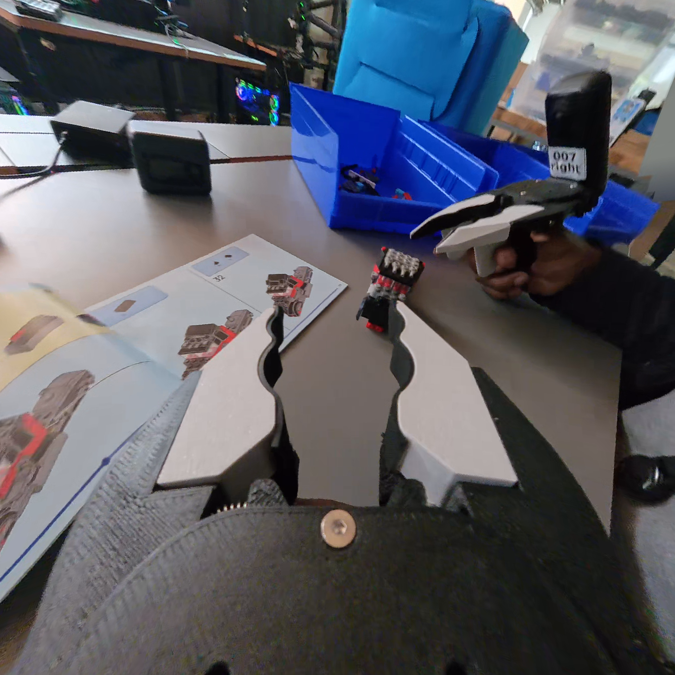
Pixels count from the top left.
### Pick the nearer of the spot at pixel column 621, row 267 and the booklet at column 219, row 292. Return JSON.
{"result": "booklet at column 219, row 292"}

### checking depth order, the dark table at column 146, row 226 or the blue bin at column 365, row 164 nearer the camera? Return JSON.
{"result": "dark table"}

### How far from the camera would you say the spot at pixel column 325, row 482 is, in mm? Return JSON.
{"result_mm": 164}

